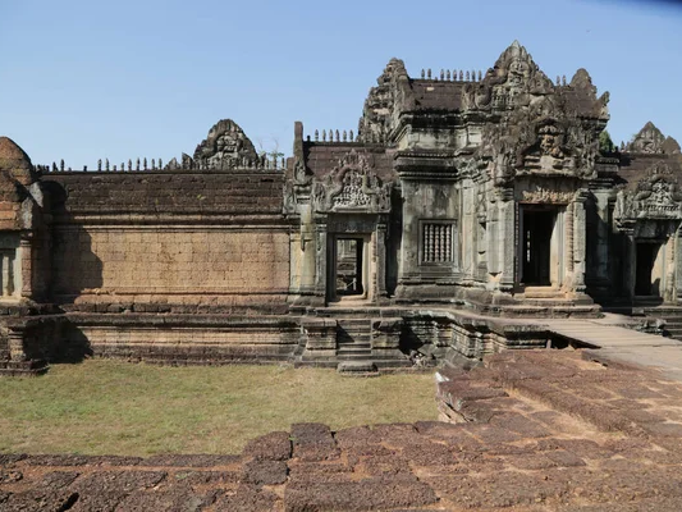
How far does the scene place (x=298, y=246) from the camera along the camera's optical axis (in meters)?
13.3

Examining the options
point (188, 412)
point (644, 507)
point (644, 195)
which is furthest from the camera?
point (644, 195)

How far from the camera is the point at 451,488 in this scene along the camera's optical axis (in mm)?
3919

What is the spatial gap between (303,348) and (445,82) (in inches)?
322

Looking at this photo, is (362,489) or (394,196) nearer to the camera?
(362,489)

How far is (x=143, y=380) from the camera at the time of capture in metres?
11.2

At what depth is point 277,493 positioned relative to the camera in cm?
399

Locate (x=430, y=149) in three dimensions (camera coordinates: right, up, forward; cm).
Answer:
(223, 267, 1347)

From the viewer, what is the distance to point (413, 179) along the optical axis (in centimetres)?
1336

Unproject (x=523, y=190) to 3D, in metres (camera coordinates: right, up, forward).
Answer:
(3.90, 1.41, 11.53)

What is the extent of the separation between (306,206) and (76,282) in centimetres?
621

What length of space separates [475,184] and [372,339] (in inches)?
172

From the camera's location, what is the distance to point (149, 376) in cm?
1148

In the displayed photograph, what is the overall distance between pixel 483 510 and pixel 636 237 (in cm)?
1227

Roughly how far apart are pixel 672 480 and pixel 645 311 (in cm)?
1096

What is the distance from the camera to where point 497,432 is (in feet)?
16.8

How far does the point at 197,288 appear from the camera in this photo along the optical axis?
13532 mm

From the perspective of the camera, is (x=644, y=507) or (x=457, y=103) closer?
(x=644, y=507)

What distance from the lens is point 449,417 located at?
289 inches

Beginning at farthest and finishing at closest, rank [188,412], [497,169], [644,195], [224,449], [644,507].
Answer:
1. [644,195]
2. [497,169]
3. [188,412]
4. [224,449]
5. [644,507]

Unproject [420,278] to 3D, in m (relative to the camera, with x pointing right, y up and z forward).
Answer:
(1.95, -0.55, 13.24)

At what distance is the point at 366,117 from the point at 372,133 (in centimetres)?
299
